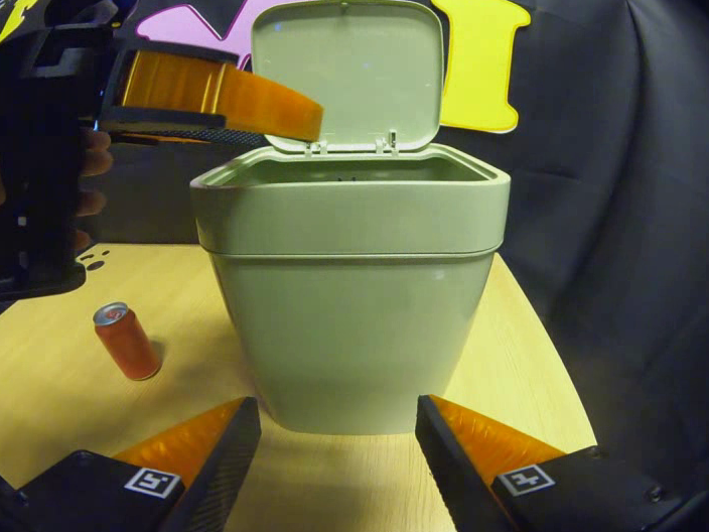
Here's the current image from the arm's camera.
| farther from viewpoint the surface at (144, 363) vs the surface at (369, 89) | The surface at (144, 363) |
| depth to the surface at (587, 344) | 567 millimeters |
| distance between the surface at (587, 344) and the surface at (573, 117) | 532 millimeters |
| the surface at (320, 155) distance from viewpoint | 324 millimeters |
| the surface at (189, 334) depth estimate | 456 millimeters |
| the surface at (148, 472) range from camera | 61 millimeters |
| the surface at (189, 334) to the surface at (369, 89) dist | 463 millimeters |
